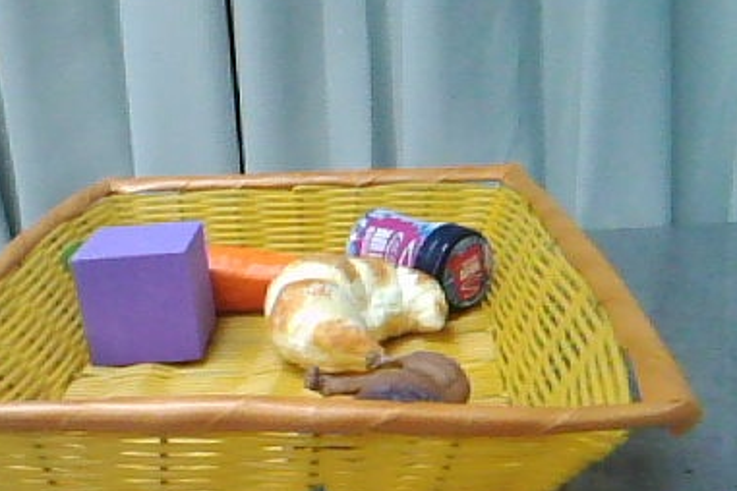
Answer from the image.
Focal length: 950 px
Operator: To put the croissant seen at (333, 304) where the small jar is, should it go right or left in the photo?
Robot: Right.
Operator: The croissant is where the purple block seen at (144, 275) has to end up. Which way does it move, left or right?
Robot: Right.
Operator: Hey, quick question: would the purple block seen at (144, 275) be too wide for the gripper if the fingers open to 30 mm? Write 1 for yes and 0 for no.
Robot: 1
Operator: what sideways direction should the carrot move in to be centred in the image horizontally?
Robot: Right.
